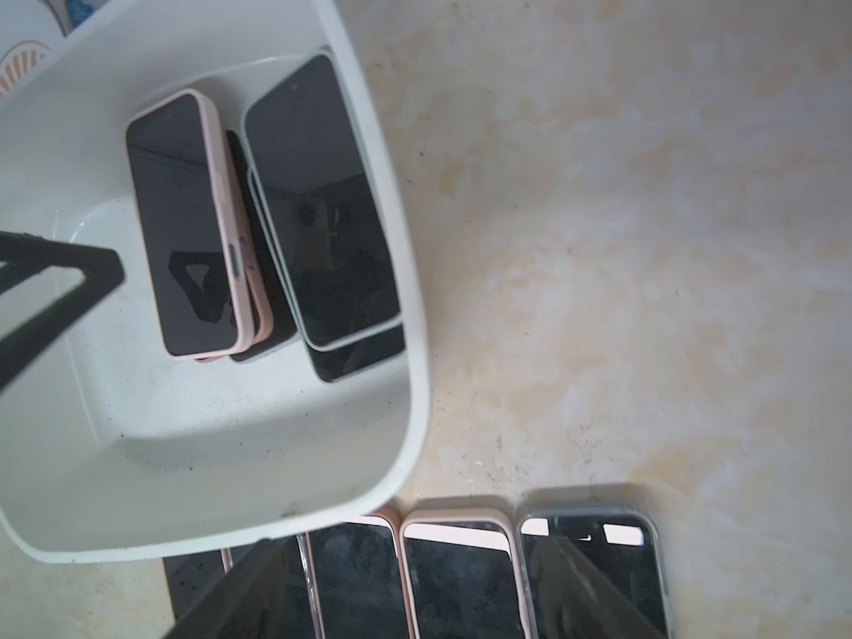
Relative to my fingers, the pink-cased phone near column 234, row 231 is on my left.
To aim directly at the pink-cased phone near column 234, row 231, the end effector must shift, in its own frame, up.
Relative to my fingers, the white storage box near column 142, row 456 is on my left.
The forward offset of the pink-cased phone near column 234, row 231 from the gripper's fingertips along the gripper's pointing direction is 15.8 cm.
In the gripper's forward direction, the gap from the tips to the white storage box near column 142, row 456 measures 17.1 cm.
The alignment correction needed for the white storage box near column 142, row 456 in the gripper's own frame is 23.7 cm to the left and 14.1 cm down.
